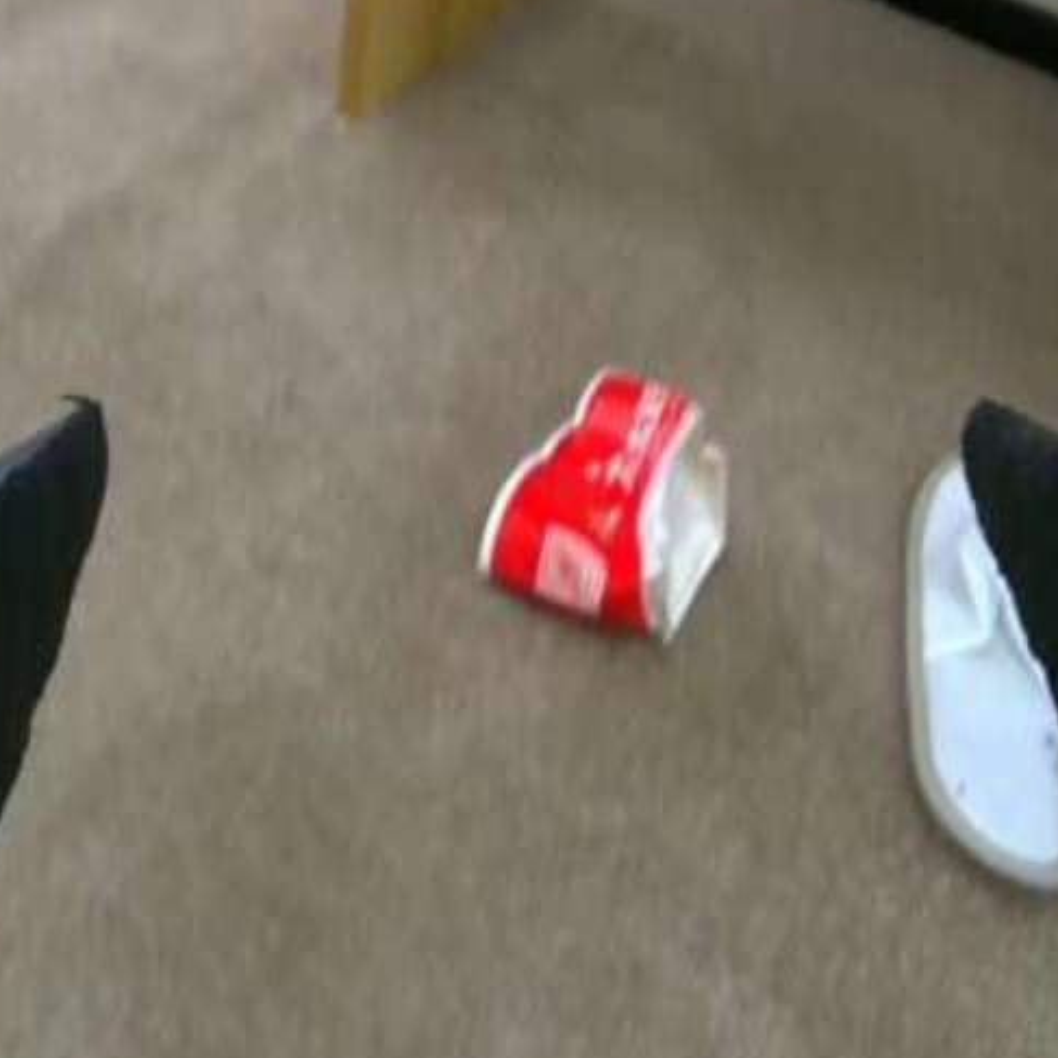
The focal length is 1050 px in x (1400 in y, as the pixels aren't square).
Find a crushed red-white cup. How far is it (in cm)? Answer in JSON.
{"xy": [602, 533], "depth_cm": 54.7}
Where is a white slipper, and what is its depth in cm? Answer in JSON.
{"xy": [993, 709], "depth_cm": 53.2}
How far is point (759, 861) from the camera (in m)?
0.484
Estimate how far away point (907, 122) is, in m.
1.015
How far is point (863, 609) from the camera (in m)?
0.594
